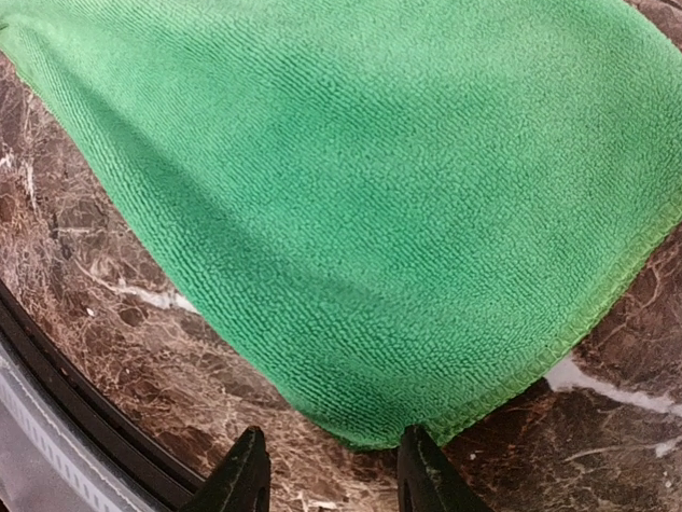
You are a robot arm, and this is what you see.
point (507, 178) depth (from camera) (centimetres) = 8.1
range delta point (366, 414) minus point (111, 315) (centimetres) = -4.3
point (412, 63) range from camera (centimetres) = 8.3
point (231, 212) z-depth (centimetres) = 10.1
